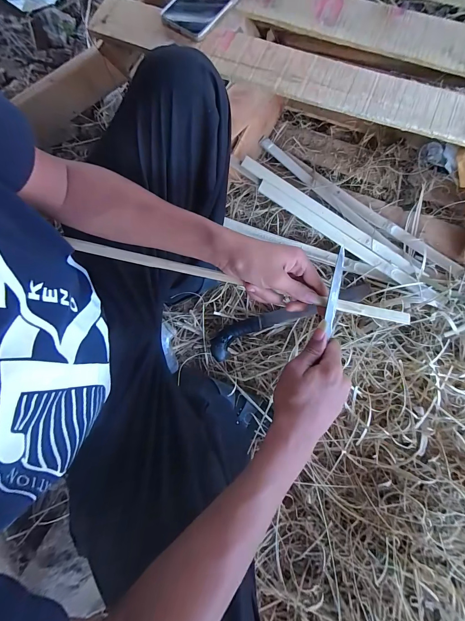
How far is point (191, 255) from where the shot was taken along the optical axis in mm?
349

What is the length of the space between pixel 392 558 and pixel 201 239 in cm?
63.1

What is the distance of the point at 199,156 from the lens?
13.40 inches

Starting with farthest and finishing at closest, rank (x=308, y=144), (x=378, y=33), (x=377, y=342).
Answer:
(x=308, y=144), (x=377, y=342), (x=378, y=33)

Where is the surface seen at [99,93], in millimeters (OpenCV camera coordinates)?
(-324, -546, 683)

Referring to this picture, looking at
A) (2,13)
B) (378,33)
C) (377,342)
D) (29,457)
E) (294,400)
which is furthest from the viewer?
(2,13)

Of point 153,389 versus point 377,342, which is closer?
point 153,389

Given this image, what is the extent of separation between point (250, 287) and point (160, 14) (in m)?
0.449

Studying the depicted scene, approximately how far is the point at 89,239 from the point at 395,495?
0.695 meters

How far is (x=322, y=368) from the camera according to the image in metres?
0.313

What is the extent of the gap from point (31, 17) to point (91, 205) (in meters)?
0.860

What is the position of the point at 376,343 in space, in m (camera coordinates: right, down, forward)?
(0.308, 0.064, 0.564)

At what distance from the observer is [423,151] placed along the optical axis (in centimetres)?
58.4

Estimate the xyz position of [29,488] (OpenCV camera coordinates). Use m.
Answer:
(-0.141, 0.123, 0.230)

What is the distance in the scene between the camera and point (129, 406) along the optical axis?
424mm

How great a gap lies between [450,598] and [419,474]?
0.565 feet

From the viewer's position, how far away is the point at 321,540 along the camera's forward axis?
540 millimetres

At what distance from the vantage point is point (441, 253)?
0.584 meters

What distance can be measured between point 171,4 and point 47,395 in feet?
1.835

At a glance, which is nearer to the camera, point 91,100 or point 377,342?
point 377,342

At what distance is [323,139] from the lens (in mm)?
631

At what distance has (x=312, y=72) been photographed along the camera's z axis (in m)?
0.355

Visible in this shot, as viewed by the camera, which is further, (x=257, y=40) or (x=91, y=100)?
(x=91, y=100)
